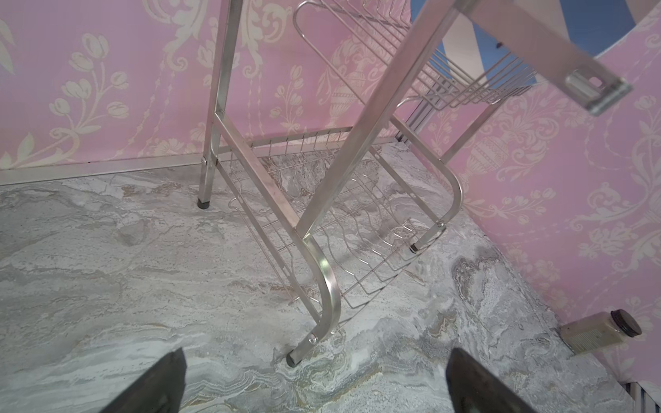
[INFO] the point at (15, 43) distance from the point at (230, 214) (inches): 10.2
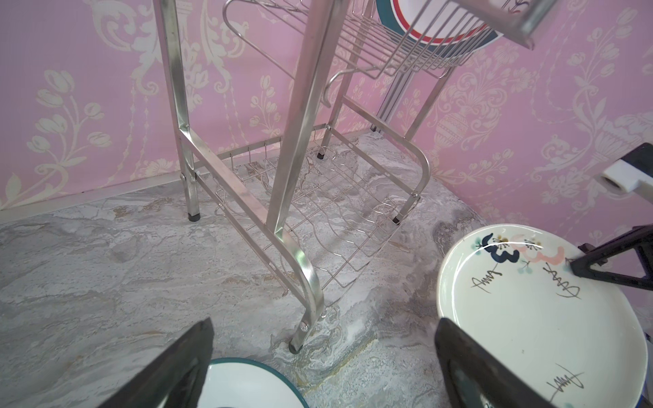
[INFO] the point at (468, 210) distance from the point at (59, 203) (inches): 32.0
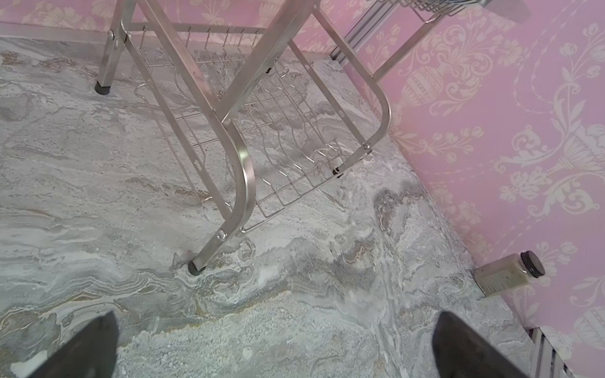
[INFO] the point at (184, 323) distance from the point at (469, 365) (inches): 11.1
